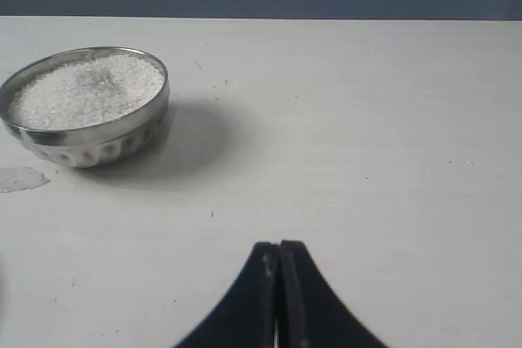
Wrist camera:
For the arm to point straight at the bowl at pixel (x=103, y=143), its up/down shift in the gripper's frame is 4 cm down.
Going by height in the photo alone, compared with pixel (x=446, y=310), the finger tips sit higher.
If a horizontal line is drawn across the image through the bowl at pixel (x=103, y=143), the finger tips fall below it.
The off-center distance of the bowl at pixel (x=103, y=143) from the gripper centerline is 14 cm left.
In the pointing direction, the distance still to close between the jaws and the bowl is 23 cm.
